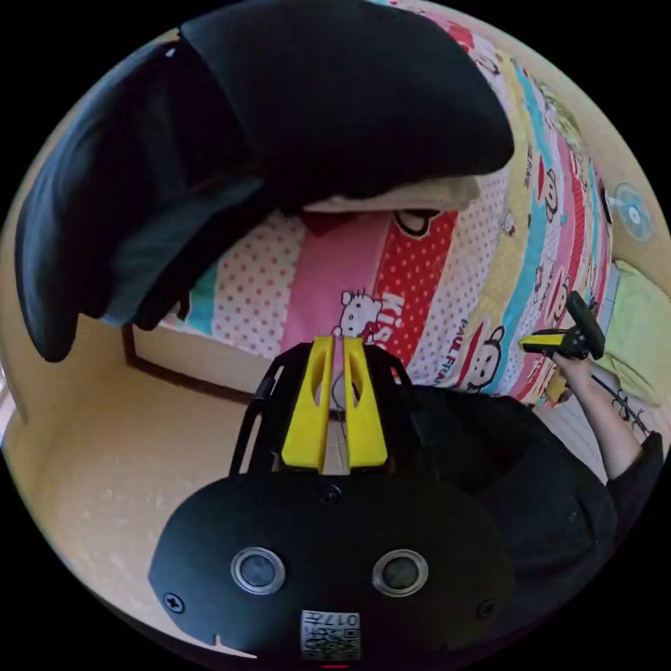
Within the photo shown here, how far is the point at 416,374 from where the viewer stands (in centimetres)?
33.8

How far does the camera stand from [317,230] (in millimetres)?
236

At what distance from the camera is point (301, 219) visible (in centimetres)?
22.7

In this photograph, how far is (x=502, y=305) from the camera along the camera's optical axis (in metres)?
0.335

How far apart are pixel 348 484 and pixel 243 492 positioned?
3.1 centimetres

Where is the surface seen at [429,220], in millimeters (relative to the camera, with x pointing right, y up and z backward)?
(137, 186, -248)

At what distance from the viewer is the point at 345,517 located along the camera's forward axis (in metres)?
0.041

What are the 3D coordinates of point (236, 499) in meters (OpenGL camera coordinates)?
(-0.030, -0.045, -0.042)

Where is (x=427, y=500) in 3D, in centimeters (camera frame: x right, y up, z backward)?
(2.6, -4.5, -4.3)

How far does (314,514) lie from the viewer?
41 mm

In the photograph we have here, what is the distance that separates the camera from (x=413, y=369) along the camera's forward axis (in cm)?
33.2

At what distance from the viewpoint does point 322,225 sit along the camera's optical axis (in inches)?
9.22

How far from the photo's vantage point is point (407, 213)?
0.241 meters
